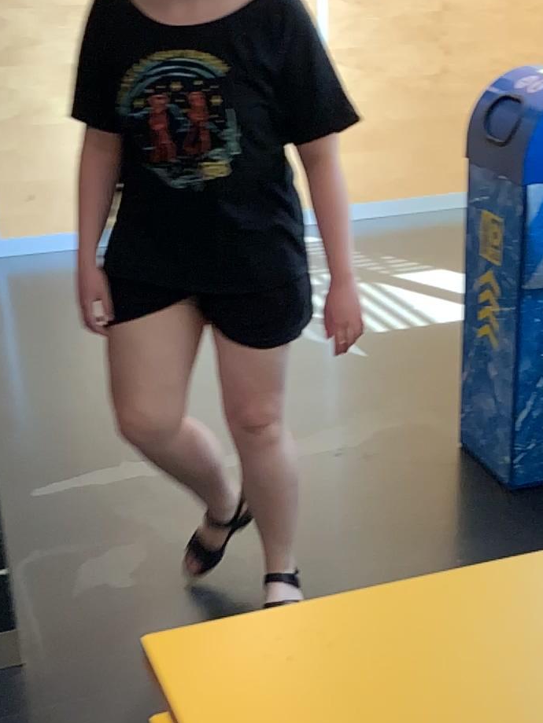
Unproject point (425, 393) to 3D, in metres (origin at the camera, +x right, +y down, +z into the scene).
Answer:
(0.51, 0.11, 4.15)

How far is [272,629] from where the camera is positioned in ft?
3.86

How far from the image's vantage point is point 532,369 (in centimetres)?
336

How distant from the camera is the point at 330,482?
354 cm

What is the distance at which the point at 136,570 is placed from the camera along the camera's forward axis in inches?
122

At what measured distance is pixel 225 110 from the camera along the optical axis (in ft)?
8.00

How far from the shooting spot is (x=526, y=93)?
10.5 ft

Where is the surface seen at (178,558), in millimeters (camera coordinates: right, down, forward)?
(-234, 492, 3127)

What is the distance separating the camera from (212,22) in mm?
2451

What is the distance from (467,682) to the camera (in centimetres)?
108

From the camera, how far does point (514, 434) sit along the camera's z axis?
136 inches
